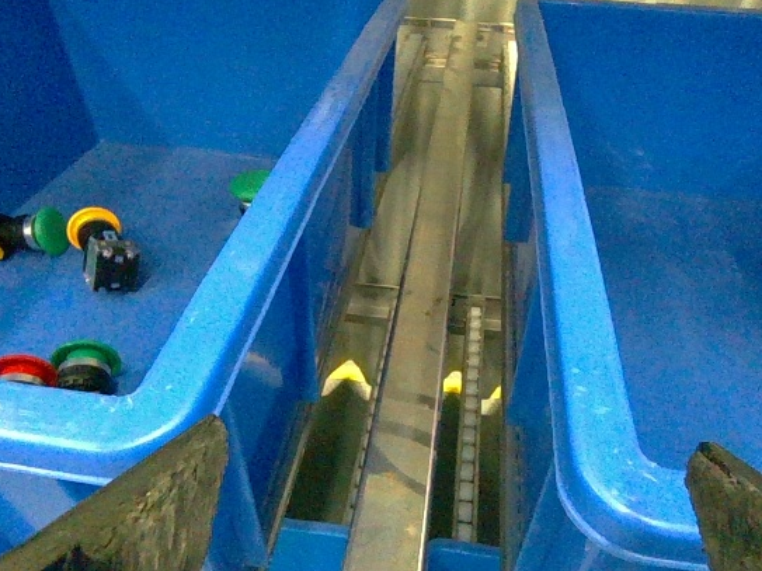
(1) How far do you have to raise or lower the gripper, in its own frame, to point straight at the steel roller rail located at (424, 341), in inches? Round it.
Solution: down 5 inches
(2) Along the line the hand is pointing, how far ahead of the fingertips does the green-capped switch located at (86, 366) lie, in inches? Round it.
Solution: approximately 8 inches
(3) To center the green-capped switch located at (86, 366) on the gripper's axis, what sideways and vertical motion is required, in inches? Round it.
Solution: left 8 inches; down 5 inches
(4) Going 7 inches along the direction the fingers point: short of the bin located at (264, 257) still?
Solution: no
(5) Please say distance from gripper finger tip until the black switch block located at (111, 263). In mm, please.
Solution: approximately 378 millimeters
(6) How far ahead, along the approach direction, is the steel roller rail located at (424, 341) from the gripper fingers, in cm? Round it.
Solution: approximately 25 centimeters
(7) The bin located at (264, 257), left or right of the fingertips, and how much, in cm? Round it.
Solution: left 6 centimeters
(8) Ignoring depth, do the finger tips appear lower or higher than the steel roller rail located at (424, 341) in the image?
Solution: lower
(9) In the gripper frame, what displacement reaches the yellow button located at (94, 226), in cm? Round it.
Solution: left 25 centimeters; down 8 centimeters; forward 34 centimeters
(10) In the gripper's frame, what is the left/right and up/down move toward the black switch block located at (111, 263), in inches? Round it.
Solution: left 9 inches; down 4 inches
